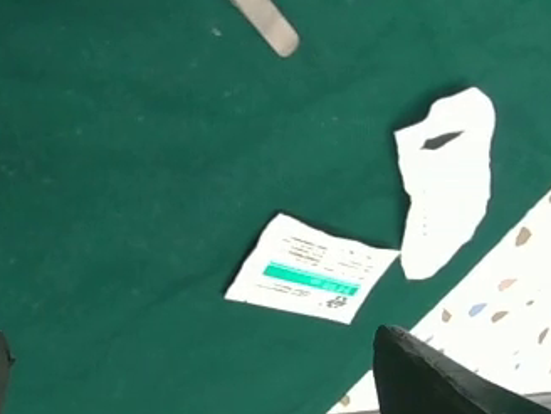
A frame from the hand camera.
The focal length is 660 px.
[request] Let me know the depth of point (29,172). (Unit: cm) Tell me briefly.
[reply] Approximately 21.7 centimetres.
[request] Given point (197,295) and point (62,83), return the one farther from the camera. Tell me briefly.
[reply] Point (197,295), it's more distant.
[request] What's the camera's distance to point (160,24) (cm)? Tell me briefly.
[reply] Approximately 21.7 centimetres.
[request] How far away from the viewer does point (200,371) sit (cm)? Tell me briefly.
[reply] Looks like 31.8 centimetres.
